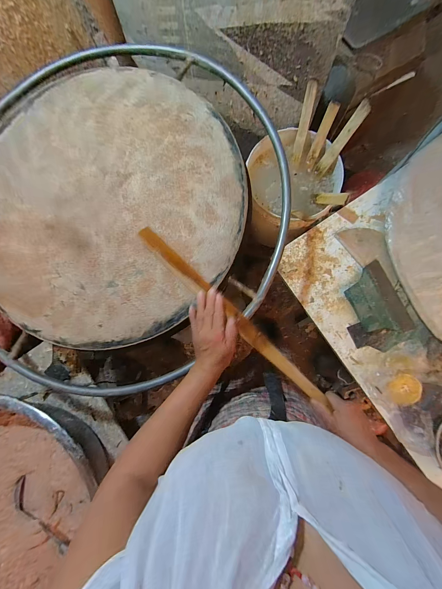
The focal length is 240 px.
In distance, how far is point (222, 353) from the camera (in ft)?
1.445

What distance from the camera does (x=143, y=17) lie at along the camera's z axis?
640mm

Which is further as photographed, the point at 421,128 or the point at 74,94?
the point at 421,128

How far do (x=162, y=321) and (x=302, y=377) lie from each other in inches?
12.01

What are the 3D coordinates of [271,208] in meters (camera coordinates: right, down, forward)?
(0.158, -0.271, 0.742)

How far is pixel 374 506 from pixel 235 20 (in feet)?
3.269

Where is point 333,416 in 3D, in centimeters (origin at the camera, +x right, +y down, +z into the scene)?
(21.2, 23.0, 44.4)

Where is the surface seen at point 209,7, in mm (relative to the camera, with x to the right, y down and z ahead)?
(-28, -732, 599)

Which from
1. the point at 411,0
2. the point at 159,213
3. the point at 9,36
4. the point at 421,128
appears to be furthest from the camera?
the point at 421,128

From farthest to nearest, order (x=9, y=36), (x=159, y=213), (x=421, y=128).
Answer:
(x=421, y=128) → (x=9, y=36) → (x=159, y=213)

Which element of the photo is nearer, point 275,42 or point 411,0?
point 275,42

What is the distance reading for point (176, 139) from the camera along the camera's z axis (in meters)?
0.521

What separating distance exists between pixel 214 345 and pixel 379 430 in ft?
3.604

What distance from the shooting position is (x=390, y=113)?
4.204 ft

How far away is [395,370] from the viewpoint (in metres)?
0.581

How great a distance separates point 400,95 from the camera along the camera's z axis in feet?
4.008

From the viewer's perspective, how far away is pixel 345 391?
3.939ft

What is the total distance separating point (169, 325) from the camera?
486 mm

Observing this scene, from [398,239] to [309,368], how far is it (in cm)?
85.9

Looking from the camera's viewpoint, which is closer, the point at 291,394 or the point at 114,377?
the point at 291,394

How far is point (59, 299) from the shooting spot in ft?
1.666

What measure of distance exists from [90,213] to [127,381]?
1030mm

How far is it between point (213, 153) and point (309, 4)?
0.446 meters
